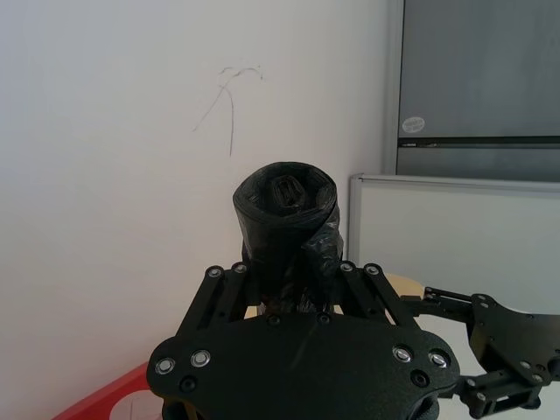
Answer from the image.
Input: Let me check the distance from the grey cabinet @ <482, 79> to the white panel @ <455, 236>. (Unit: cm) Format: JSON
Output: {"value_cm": 57.0}
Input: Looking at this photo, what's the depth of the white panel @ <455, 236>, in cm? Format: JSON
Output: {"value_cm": 85.5}
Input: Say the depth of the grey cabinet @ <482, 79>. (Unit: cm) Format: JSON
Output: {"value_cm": 108.0}
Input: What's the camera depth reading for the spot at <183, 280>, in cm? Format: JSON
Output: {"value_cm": 50.7}
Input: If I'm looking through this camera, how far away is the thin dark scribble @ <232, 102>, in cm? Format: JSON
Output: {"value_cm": 51.5}
